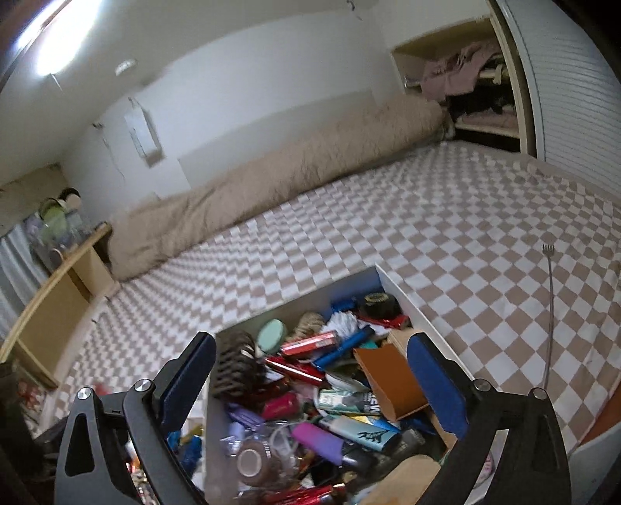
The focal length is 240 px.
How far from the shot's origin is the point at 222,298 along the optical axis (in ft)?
1.96

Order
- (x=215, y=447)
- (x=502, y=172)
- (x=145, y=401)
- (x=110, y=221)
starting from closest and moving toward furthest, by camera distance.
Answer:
(x=145, y=401) → (x=215, y=447) → (x=502, y=172) → (x=110, y=221)

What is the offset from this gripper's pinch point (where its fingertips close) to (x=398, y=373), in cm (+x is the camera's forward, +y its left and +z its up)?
(6.7, -7.8, -6.1)

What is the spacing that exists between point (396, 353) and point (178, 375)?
0.21m

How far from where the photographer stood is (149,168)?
3.412 ft

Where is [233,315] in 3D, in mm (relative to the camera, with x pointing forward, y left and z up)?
(529, 183, -110)

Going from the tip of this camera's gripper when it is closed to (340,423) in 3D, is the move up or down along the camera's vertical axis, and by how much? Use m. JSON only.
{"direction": "down", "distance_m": 0.107}

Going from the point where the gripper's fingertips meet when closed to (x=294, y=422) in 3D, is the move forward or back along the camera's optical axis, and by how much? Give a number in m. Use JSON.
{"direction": "forward", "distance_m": 0.076}

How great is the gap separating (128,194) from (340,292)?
1433 mm

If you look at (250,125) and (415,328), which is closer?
(415,328)

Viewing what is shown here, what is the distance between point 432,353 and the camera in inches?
3.42

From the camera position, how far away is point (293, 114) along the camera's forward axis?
3.586 feet

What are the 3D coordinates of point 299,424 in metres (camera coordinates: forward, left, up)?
(0.199, 0.013, -0.153)

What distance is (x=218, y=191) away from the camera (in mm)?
1031

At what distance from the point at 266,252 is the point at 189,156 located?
0.85 metres

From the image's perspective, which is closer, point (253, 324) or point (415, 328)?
point (415, 328)

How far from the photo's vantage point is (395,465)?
0.457 ft

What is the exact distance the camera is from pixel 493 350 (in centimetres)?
24.4

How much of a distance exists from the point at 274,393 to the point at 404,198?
64.7 centimetres

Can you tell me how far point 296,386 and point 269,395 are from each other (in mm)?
36

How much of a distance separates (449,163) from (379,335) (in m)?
0.84

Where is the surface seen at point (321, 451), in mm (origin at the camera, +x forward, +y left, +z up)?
(165, -8, -161)

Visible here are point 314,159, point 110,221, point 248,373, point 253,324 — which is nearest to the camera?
point 248,373

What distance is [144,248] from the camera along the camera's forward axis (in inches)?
37.34

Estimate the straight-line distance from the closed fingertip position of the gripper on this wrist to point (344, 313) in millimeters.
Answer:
193

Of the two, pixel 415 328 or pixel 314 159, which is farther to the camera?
pixel 314 159

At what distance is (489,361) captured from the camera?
23.6 centimetres
